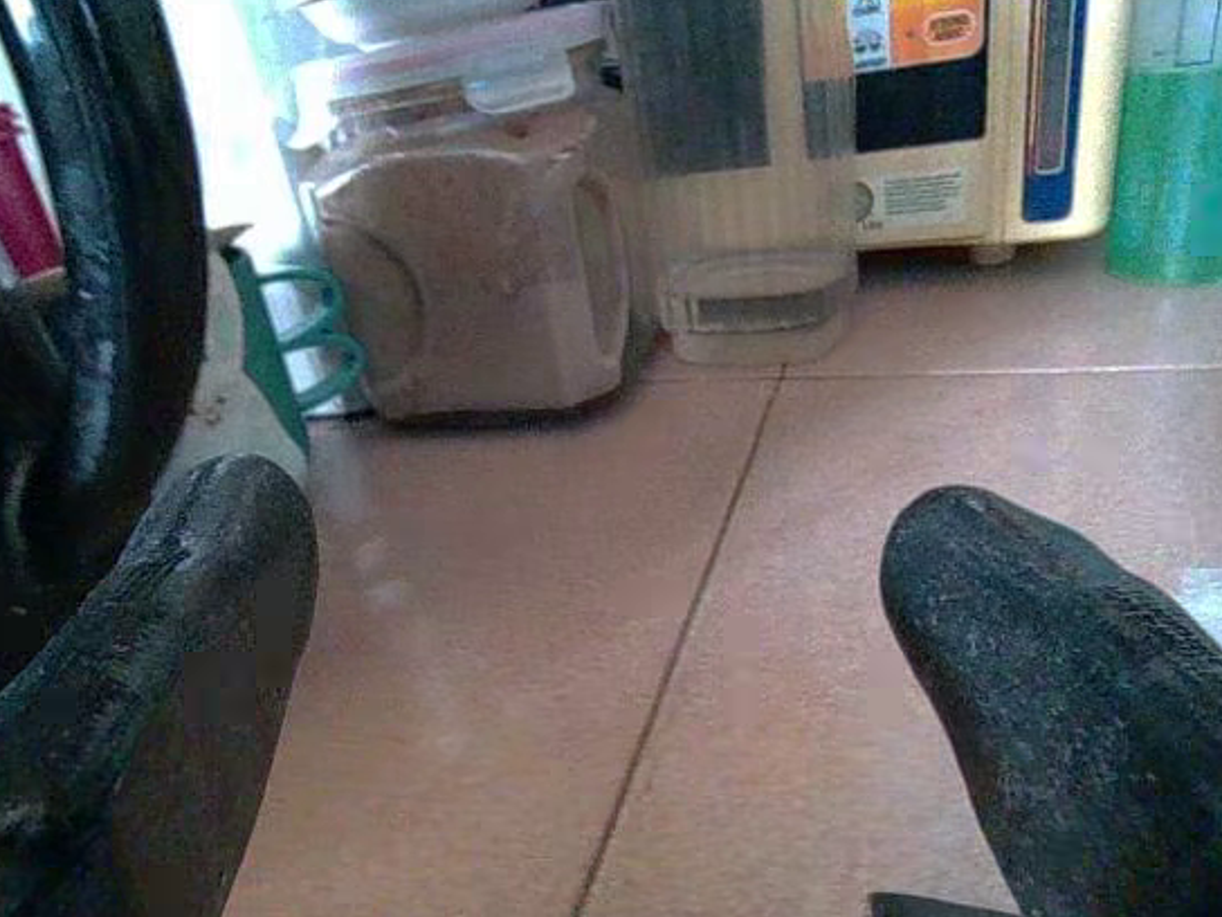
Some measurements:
The jar near 466,167 measures 11.8 centimeters across.
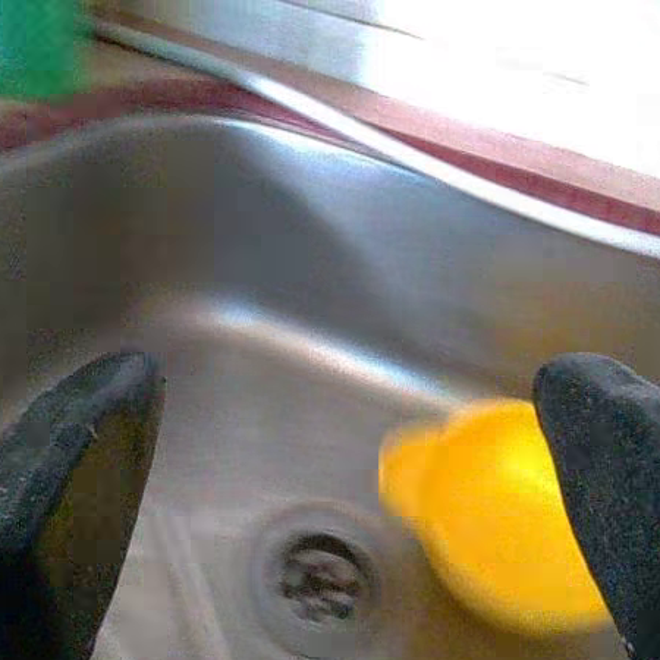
The drain near 316,575 measures 6.4 centimeters across.
